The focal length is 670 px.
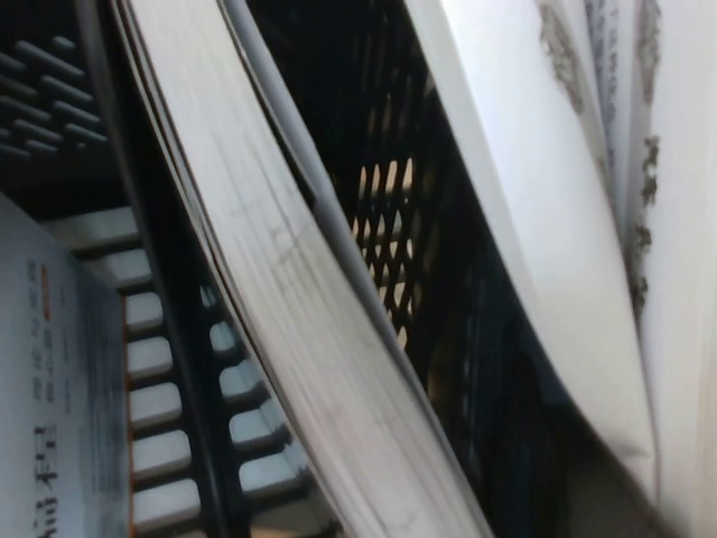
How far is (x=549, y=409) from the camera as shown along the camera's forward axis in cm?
10.8

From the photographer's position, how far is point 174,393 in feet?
1.150

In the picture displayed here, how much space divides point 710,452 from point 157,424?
295 mm

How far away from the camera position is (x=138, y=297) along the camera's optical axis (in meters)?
0.360

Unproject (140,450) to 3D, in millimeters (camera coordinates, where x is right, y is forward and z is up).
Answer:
(-107, 341, -86)

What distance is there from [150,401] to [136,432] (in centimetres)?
1.6

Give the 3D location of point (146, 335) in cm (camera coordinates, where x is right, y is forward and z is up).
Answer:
(-10.9, 35.6, -3.0)

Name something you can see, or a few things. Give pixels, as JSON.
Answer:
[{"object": "slotted walls", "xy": [387, 235]}]

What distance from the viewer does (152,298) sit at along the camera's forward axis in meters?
0.363

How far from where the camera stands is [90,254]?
0.361 metres

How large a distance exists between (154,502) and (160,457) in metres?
0.021

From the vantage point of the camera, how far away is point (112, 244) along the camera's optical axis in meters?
0.365

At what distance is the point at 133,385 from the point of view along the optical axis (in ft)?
1.143

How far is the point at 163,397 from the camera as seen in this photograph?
1.145 ft

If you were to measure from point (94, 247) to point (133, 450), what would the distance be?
10.9cm
